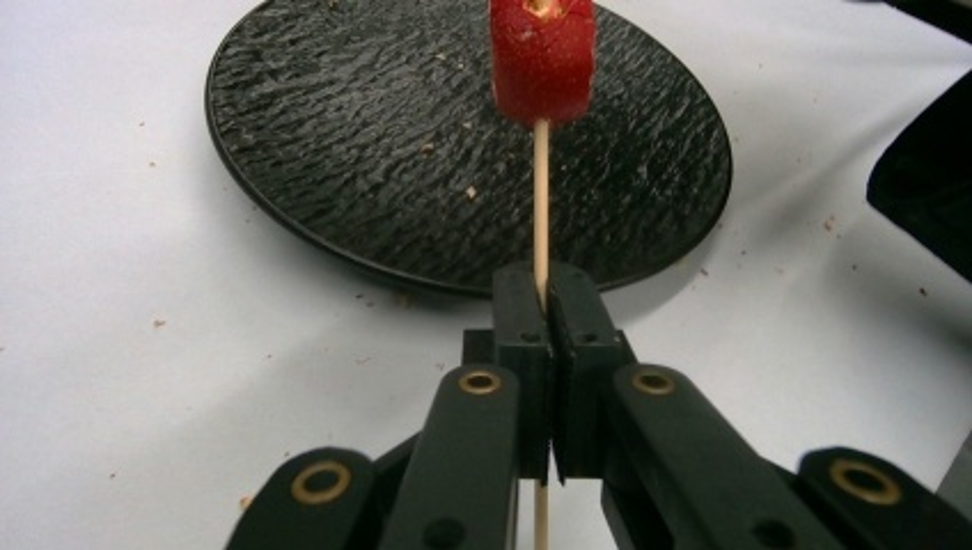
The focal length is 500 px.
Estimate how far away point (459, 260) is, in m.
0.15
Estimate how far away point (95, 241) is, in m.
0.16
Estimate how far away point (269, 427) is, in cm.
13.4
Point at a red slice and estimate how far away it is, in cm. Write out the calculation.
Position in the image: (542, 35)
Edges: (494, 63), (592, 63)
Size in the image = 592 - 494 = 98 px
Real size ≈ 1.8 cm
Distance = focal length · real size / size in the image = 500 · 1.8 / 98 = 9.2 cm
